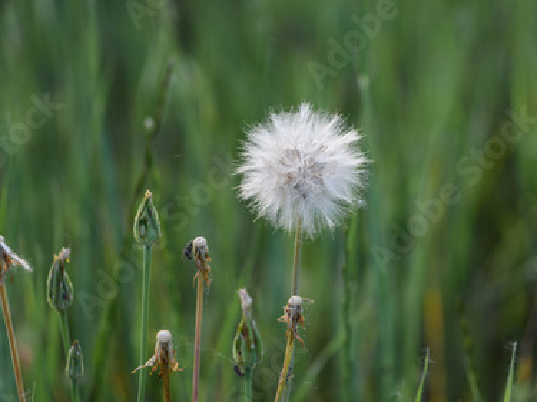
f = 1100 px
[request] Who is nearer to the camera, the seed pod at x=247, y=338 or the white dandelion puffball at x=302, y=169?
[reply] the seed pod
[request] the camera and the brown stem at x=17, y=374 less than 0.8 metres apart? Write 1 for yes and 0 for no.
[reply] 1
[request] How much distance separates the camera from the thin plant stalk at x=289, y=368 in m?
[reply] 0.365 metres
